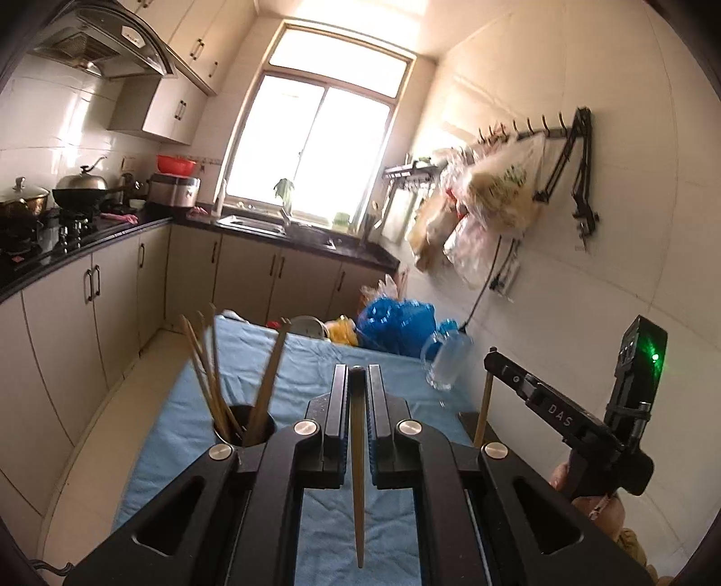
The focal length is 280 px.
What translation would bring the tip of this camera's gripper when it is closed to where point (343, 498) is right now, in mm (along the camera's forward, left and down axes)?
(200, 21, 254)

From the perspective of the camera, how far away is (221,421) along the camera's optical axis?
0.905 ft

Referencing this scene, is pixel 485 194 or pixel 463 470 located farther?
pixel 485 194

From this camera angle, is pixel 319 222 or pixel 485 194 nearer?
pixel 485 194

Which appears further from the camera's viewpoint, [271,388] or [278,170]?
[278,170]

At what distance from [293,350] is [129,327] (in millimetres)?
1104

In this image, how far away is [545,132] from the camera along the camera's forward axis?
0.630 m

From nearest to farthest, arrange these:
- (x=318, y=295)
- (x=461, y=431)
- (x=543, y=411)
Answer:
(x=543, y=411)
(x=461, y=431)
(x=318, y=295)

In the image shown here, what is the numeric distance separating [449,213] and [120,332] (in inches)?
64.26

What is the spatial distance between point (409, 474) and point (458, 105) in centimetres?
179.2

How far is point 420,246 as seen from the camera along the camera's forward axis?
1230 millimetres

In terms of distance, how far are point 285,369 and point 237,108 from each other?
2.024m

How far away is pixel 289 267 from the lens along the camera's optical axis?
1.581 metres

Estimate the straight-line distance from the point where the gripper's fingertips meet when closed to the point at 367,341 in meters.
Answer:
0.926

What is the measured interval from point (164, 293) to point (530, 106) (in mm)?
2172

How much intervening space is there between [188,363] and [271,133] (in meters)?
1.990

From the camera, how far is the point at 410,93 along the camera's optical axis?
1.739 metres

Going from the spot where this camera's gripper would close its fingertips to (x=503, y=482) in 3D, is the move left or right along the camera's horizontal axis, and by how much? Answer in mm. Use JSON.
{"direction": "right", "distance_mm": 37}

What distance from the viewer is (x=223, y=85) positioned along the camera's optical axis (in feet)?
4.753

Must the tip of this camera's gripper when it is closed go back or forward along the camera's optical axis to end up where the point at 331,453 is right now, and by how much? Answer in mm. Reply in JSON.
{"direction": "back", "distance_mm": 56}

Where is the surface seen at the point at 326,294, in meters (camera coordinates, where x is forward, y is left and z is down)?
(1.679, 0.188, -0.045)

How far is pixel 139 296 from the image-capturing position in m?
1.131

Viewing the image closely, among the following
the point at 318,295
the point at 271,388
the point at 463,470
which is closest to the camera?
the point at 463,470

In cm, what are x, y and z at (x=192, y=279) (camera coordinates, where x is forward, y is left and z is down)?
(149.1, 102.1, -13.5)

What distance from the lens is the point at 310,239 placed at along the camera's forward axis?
66.65 inches

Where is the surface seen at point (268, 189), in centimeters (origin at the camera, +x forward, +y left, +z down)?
(197.6, 70.4, -88.1)

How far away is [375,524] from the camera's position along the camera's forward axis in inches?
11.80
